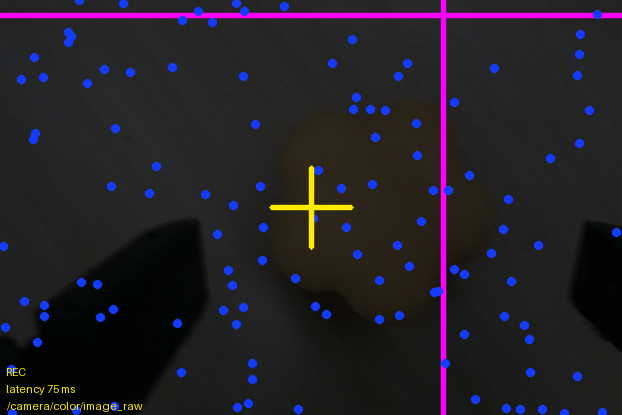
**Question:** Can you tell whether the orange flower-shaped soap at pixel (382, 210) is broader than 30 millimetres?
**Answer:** Yes

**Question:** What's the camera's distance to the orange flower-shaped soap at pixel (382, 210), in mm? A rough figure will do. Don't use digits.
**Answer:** One hundred millimetres

